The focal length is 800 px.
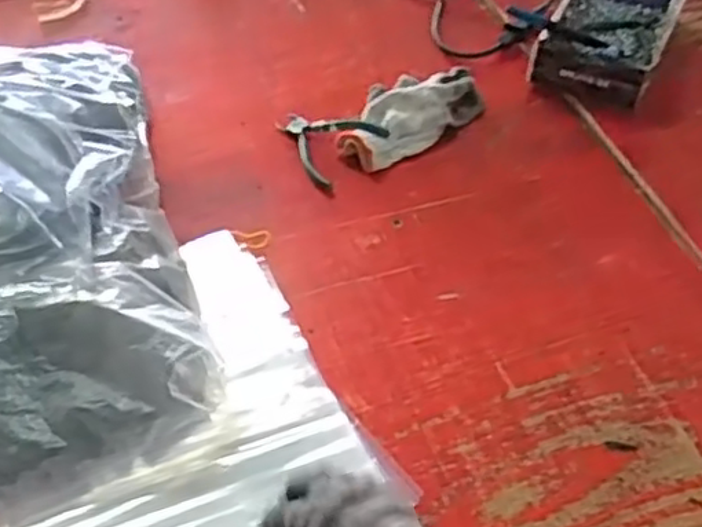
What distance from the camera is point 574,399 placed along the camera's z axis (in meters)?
0.647

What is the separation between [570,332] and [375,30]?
476 mm

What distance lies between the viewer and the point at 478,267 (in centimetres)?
73.9

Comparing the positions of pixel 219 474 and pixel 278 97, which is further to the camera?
pixel 278 97

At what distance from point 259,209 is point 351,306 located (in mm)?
152

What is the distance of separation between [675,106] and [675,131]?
0.127 feet

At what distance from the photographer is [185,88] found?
0.918 meters

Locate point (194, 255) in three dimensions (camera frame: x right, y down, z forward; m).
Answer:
(-0.144, -0.007, 0.738)

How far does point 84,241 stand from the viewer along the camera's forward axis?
670mm

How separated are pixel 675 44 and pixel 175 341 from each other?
25.21 inches

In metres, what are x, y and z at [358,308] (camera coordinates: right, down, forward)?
(0.006, 0.040, 0.703)

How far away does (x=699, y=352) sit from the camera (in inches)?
26.46

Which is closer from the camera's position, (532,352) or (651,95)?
(532,352)

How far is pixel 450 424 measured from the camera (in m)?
0.634

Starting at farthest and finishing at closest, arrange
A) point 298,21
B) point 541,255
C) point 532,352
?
1. point 298,21
2. point 541,255
3. point 532,352

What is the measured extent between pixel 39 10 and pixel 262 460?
66.8cm

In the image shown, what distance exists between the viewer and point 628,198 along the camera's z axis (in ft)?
2.583

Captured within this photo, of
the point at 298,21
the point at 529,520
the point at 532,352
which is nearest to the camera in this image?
the point at 529,520

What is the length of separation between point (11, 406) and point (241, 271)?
23.3cm

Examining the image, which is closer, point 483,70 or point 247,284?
point 247,284

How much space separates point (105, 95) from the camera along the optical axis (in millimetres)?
839

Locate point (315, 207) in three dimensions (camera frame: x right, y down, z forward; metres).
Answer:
(-0.035, -0.054, 0.794)

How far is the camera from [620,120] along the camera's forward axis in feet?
2.802
